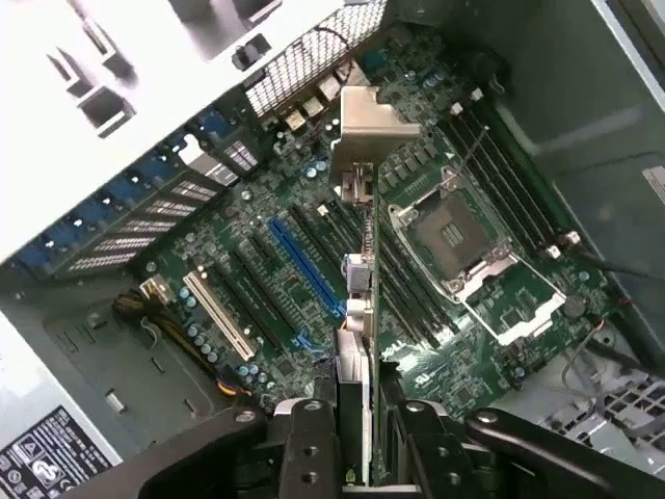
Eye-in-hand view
Query: How far away from the viewer does the open CPU socket at column 456, row 234 sit?
Result: 349 mm.
Query: Is the motherboard at column 259, row 311 or the gpu at column 358, row 311 the nearer one?
Result: The gpu.
Query: From where this photo was taken, how far away is the spot at column 206, row 244?
Result: 344 mm.
Query: how much deeper in the frame is the spot at column 26, row 34 than the spot at column 618, row 127
Result: 100 mm.
Query: Measure the straight-line distance from the open CPU socket at column 456, row 234 to the gpu at column 358, row 311.
Result: 224 mm.
Query: Report the depth value at the spot at column 313, row 415.
Result: 101 mm.
Query: Could you estimate how far the spot at column 124, row 242 is from the camera?
Result: 280 mm.
